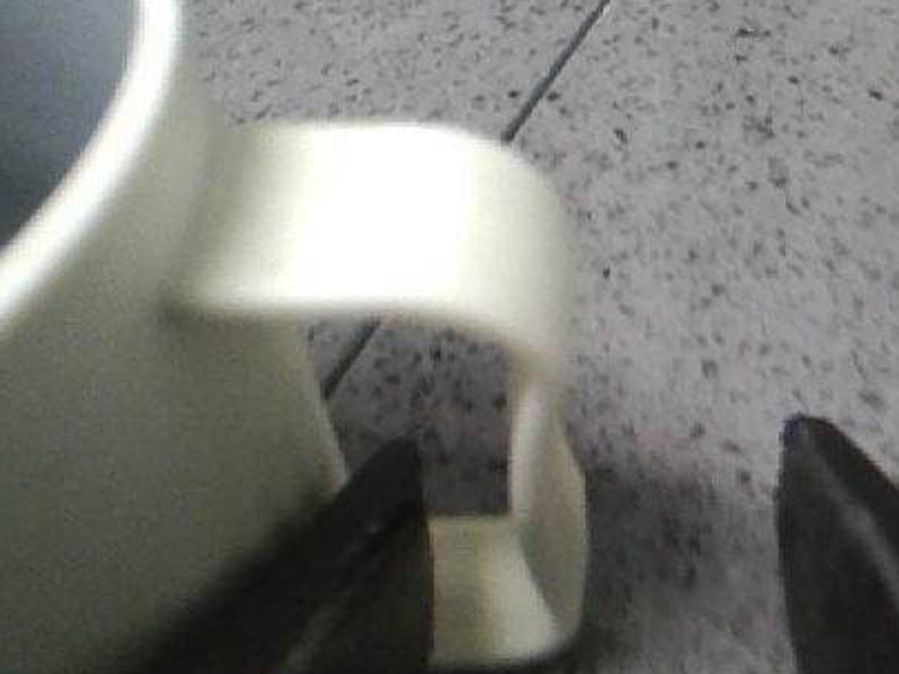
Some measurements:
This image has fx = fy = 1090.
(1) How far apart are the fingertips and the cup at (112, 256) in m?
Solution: about 0.073 m
